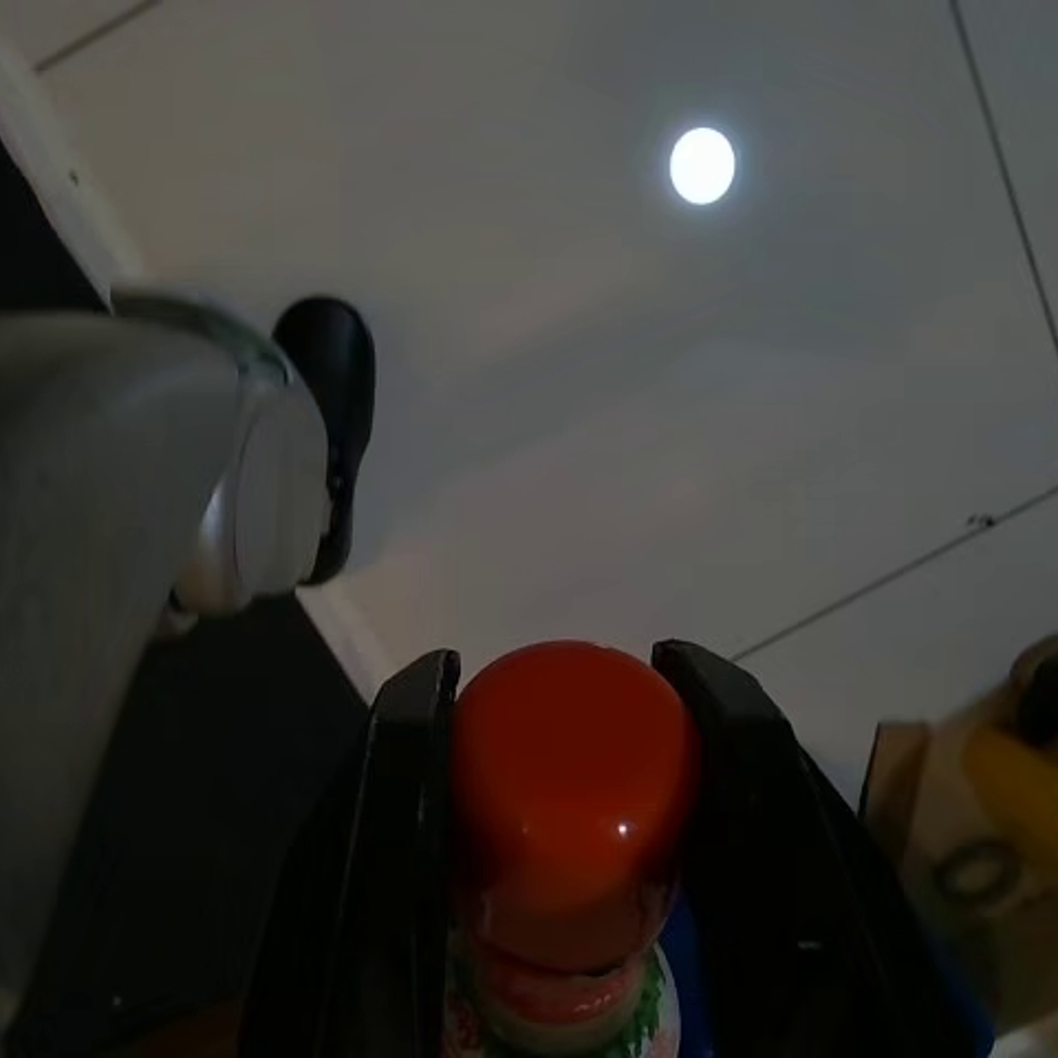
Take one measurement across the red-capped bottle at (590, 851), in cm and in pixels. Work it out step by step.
Real size ≈ 2.0 cm
Opposite edges: (460, 848), (678, 854)
Apparent size = √((678 − 460)² + (854 − 848)²) = 218 px
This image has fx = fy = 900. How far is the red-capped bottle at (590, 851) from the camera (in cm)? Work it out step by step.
Depth = focal length × real size ÷ apparent size = 900 × 2.0 ÷ 218 = 8.3 cm
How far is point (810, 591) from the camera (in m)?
0.67
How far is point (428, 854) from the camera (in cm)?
7.0
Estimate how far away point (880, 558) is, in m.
0.67
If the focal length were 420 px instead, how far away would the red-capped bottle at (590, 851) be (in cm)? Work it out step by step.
Depth = focal length × real size ÷ apparent size = 420 × 2.0 ÷ 218 = 3.9 cm
